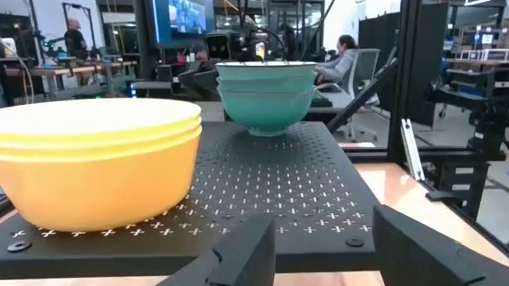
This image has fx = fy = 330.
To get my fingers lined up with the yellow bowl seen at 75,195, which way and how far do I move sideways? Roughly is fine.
12cm to the left to line up with the yellow bowl seen at 75,195.
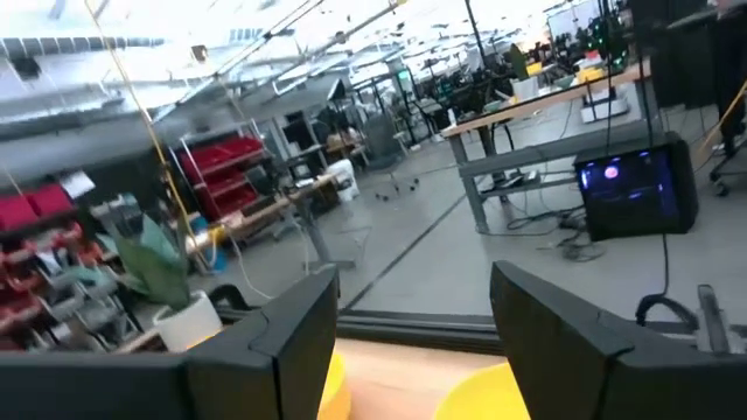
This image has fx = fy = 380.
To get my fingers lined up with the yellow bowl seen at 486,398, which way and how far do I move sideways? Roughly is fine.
7cm to the right to line up with the yellow bowl seen at 486,398.
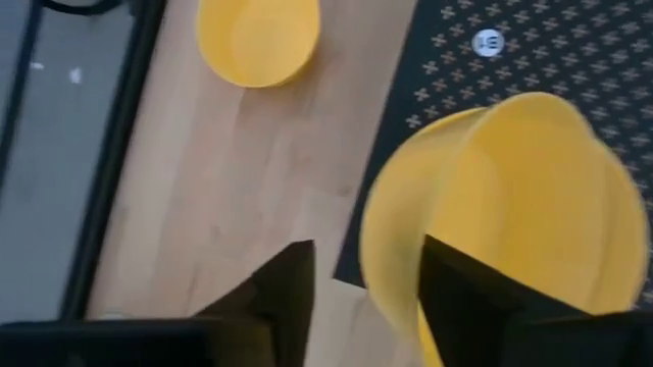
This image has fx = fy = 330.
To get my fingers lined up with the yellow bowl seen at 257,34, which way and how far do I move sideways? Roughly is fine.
9cm to the left to line up with the yellow bowl seen at 257,34.
